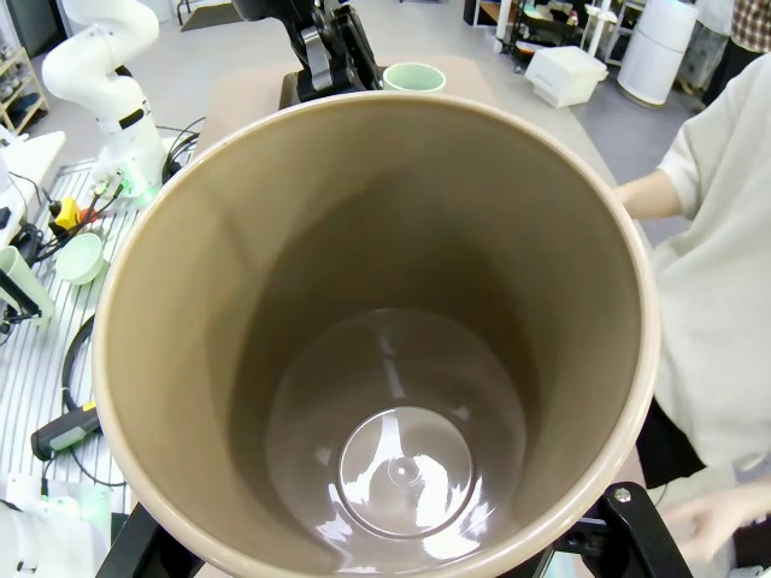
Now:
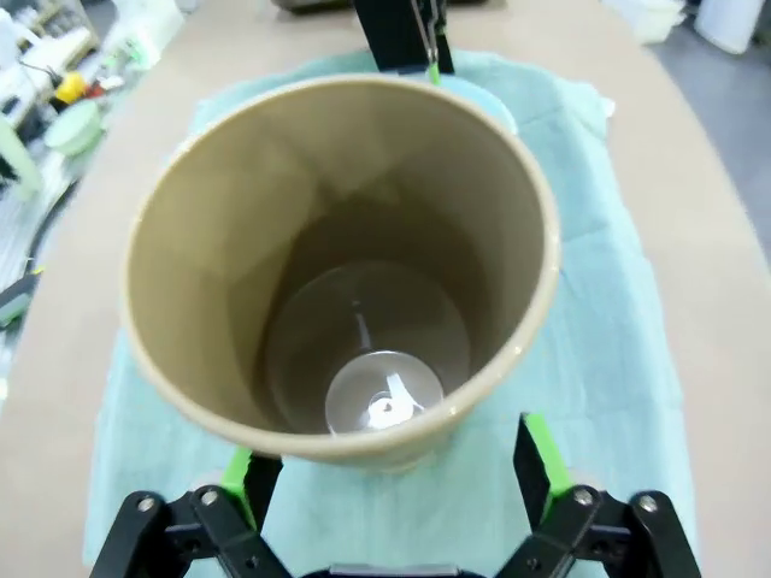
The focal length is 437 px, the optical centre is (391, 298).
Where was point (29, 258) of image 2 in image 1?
[64, 387]
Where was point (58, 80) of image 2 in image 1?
[57, 206]
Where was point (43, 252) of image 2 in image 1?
[78, 381]
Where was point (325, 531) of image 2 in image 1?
out of view
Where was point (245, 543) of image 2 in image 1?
on the gripper
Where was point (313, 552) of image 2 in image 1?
out of view
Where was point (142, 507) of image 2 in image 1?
on the gripper
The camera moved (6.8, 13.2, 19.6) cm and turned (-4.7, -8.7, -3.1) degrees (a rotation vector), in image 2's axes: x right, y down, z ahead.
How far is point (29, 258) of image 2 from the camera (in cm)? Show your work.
Match in image 1: (64, 387)
Lens distortion: too large to triangulate
Estimated depth ≈ 49.6 cm
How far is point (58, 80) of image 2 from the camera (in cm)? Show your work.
Match in image 1: (57, 206)
Lens distortion: too large to triangulate
Estimated depth ≈ 59.9 cm
